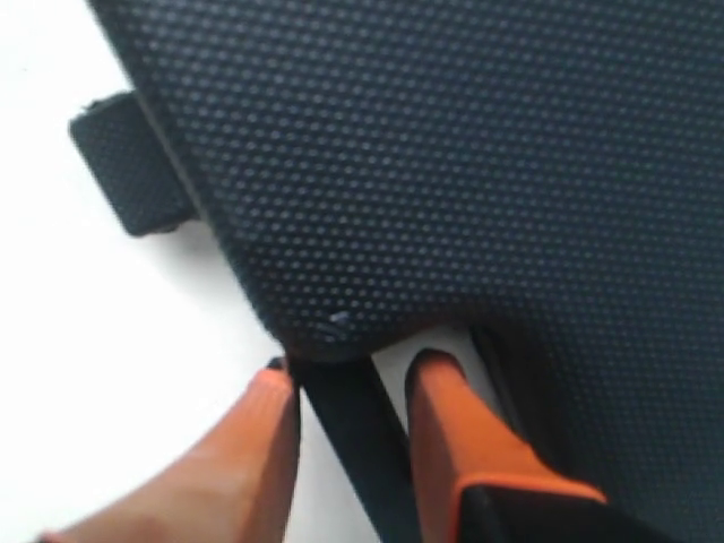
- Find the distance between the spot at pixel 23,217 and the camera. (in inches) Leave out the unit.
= 5.3
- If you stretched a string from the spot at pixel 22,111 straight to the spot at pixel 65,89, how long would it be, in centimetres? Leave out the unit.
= 1.1
